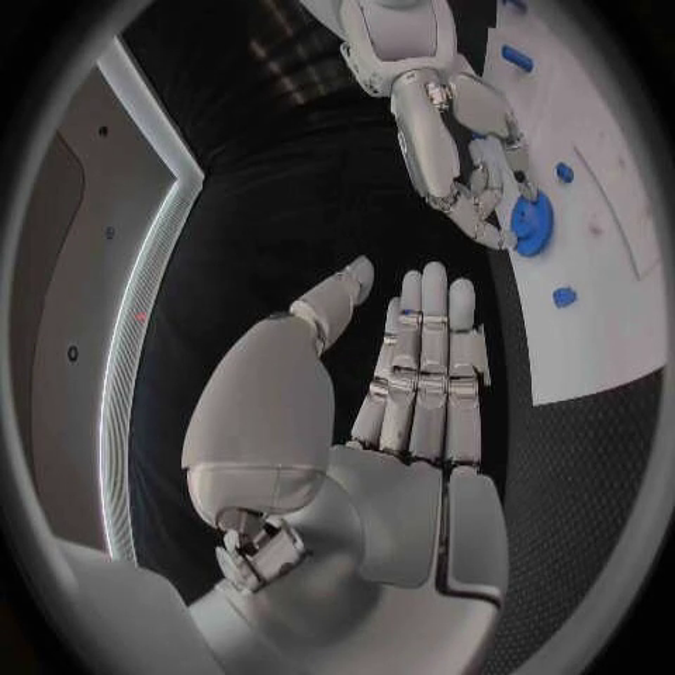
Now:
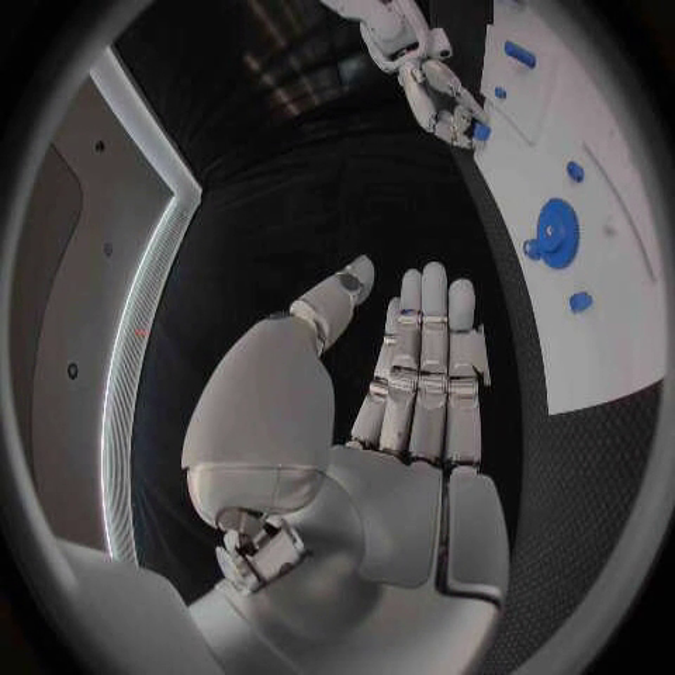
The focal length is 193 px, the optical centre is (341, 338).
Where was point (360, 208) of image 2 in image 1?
[361, 202]
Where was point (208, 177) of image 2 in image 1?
[211, 163]
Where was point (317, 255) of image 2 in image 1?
[316, 246]
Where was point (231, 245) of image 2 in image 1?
[232, 232]
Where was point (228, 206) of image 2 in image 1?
[230, 193]
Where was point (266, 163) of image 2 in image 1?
[269, 152]
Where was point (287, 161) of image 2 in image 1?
[291, 150]
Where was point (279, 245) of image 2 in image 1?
[279, 234]
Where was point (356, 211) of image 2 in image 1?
[357, 204]
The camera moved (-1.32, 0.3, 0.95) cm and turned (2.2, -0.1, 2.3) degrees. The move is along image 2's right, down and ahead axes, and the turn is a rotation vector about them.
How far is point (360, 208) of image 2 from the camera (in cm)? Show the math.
Same point in image 1: (361, 202)
Lens distortion: too large to triangulate
Depth by eye ≈ 77.1 cm
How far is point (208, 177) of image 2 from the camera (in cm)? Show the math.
Same point in image 1: (211, 163)
Lens distortion: too large to triangulate
Depth by eye ≈ 119.3 cm
